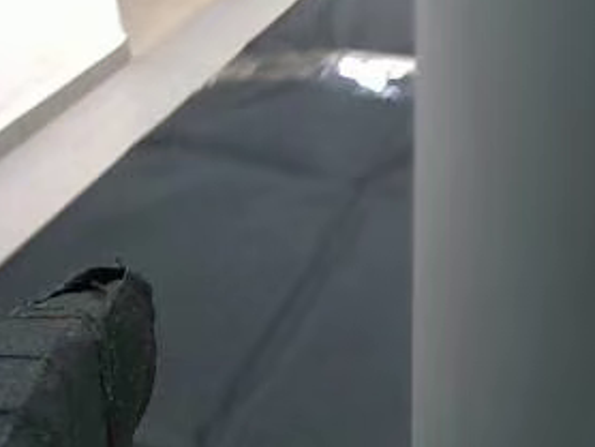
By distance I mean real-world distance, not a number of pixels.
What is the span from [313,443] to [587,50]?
0.279m

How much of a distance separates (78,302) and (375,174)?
15.08 inches

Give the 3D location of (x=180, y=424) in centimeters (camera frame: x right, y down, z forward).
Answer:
(-4.3, 7.4, 32.4)

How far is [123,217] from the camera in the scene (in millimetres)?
448

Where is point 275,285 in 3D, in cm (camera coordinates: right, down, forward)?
(-1.0, 2.8, 39.3)

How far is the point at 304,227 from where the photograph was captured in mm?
428

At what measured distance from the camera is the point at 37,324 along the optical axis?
3.45 inches

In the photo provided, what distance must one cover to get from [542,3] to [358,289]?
1.113 feet

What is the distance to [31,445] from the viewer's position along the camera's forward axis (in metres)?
0.071

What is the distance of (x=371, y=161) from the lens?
47.9 cm

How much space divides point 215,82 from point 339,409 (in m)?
0.310

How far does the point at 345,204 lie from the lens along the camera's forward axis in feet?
1.460

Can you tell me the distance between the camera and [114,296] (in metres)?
0.096

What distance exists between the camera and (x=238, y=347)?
35.8 cm

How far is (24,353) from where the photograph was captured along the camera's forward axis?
0.268 feet

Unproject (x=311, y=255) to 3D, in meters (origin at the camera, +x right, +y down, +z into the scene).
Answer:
(0.007, 0.015, 0.410)
